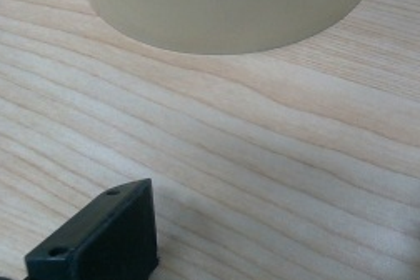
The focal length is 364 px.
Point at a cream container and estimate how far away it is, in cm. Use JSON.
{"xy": [225, 14], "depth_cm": 12.3}
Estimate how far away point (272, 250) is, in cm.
10.3
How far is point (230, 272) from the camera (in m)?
0.100
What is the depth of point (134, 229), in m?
0.078
